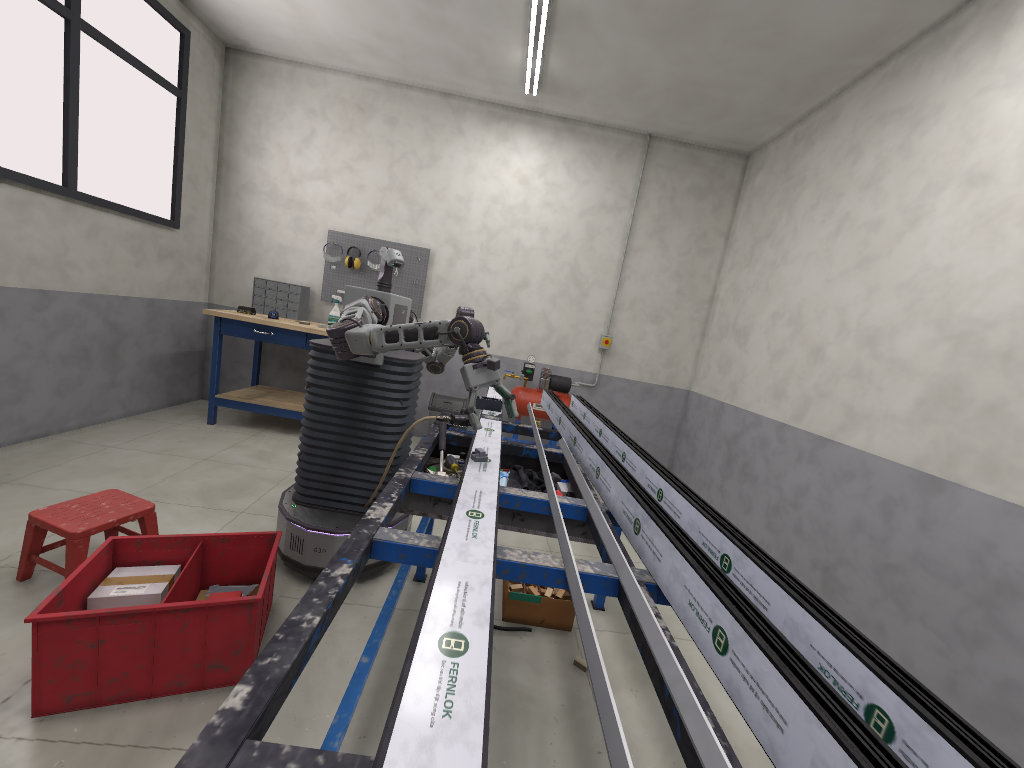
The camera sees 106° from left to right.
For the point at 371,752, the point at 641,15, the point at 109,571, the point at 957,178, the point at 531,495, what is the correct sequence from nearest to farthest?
the point at 531,495 < the point at 371,752 < the point at 109,571 < the point at 957,178 < the point at 641,15

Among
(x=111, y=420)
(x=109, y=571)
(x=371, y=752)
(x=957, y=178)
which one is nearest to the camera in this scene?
(x=371, y=752)

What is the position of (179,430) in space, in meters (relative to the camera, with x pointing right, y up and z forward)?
(-2.440, -0.341, 2.847)

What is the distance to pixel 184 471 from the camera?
2.290 metres

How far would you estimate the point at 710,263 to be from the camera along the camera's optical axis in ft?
11.488

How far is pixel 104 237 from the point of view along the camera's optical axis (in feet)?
8.299

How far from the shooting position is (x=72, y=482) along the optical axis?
78.06 inches

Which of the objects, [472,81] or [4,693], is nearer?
[4,693]

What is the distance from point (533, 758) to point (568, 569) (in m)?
0.858

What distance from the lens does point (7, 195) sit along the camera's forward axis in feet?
6.638

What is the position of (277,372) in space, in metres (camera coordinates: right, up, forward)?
(-2.169, 0.106, 3.588)

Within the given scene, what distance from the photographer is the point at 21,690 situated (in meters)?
1.033

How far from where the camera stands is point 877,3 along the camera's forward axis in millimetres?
1856

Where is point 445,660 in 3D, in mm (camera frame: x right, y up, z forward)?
(-68, -281, 394)

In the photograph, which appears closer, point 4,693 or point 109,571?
point 4,693

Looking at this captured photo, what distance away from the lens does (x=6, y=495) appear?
5.879 feet

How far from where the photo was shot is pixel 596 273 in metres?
3.500

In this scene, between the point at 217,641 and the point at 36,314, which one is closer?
the point at 217,641

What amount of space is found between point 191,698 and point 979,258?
3.139 meters

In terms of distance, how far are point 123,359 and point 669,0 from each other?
13.596ft

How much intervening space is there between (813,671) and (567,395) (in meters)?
2.926

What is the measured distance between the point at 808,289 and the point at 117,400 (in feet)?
15.695

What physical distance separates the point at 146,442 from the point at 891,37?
4.937 m
